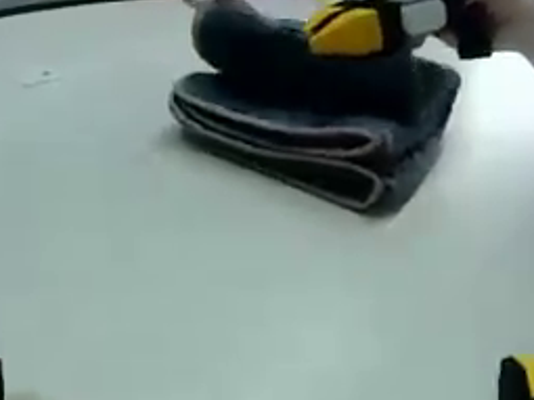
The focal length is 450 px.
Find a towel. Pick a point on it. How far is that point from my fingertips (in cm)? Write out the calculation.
Where the fingertips would meet: at (238, 340), depth ≈ 12.4 cm
Towel: at (346, 128), depth ≈ 23.0 cm
Ahead = object depth − fingertip depth = 23.0 − 12.4 = 10.6 cm
Right of the fingertips ≈ 5.5 cm
Down from the fingertips ≈ -7.2 cm
Distance = √(ahead² + right² + down²) = √(10.6² + 5.5² + (-7.2)²) = 13.9 cm
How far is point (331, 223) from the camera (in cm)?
22.3
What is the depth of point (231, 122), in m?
0.265
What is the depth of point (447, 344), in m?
0.149
